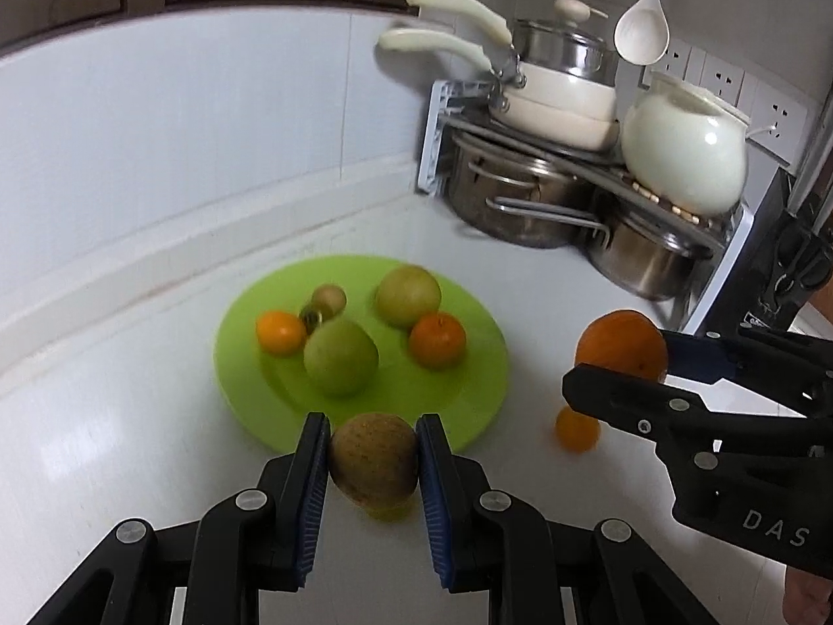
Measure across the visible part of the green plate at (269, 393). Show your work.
True size ≈ 22.2 cm
Edges: (214, 354), (506, 352)
Apparent size = √((506 − 214)² + (354 − 352)²) = 292 px
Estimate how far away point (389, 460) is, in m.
0.098
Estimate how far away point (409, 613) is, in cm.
17.6
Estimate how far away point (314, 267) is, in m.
0.368
